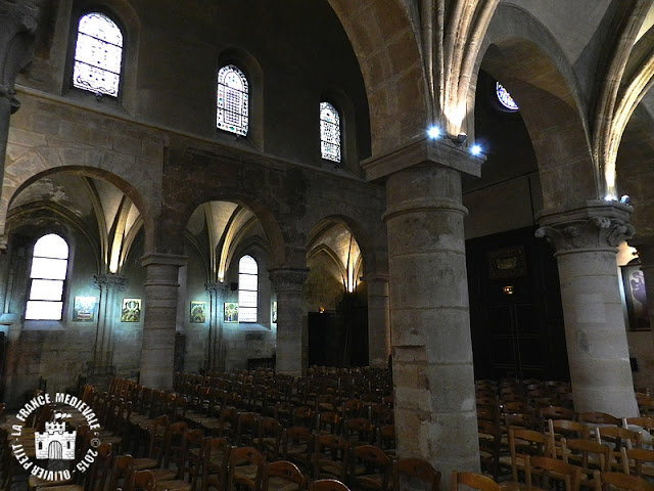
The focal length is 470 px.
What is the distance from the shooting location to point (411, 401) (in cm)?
420

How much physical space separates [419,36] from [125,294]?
50.3 feet

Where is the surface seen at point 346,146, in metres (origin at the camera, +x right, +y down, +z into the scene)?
(0.64, -3.16, 15.17)

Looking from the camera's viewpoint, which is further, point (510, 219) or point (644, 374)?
point (510, 219)

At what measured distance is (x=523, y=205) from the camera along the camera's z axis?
1414 centimetres

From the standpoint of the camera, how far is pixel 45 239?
51.4ft

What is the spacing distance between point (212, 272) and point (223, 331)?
2479 mm

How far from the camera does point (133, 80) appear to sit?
11164 mm

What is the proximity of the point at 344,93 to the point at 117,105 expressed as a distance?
713 centimetres

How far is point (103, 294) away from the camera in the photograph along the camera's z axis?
53.9ft

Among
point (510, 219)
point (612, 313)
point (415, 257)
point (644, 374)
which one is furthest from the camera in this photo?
point (510, 219)

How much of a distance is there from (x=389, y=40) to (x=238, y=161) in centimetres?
792

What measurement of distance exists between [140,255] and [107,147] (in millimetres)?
8227

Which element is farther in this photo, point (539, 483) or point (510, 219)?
point (510, 219)

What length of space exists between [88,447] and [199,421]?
2.54 metres

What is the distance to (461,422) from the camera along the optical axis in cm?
405

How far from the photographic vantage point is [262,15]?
13.2 m

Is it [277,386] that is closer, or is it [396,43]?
[396,43]

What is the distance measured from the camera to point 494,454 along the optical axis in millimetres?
4855

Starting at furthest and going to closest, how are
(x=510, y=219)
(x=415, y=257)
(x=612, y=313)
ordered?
(x=510, y=219) > (x=612, y=313) > (x=415, y=257)

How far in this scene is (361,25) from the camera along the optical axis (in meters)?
5.03

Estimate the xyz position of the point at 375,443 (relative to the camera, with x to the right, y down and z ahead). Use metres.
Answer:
(0.62, 2.51, 6.02)

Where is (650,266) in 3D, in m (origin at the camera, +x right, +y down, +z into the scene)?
(6.85, 0.44, 10.03)
